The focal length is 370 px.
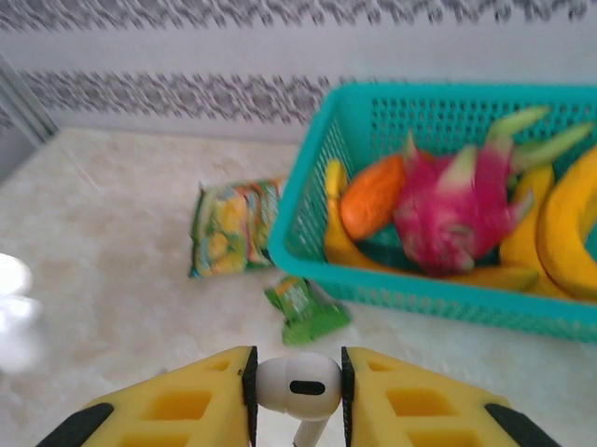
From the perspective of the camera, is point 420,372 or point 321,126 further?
point 321,126

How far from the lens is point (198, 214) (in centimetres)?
44.2

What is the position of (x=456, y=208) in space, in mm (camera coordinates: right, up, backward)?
(131, 16, -303)

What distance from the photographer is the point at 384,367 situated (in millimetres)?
78

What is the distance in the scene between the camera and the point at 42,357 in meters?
0.378

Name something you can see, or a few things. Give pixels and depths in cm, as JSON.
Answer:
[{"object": "basket", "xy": [438, 297], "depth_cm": 24.7}]

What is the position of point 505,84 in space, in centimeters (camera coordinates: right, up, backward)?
(21.5, 15.0, -37.9)

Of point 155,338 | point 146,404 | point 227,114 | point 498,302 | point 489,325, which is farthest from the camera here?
point 227,114

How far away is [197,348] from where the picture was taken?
0.359m

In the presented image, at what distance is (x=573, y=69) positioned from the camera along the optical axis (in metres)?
0.356

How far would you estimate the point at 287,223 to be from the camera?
0.307 meters

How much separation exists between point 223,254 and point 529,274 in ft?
0.962

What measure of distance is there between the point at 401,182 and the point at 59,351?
399 mm

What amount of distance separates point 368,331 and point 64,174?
527 mm

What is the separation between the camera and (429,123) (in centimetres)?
41.9

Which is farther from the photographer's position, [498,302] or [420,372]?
[498,302]

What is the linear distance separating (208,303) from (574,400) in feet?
1.097

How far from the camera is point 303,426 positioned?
9.5 cm
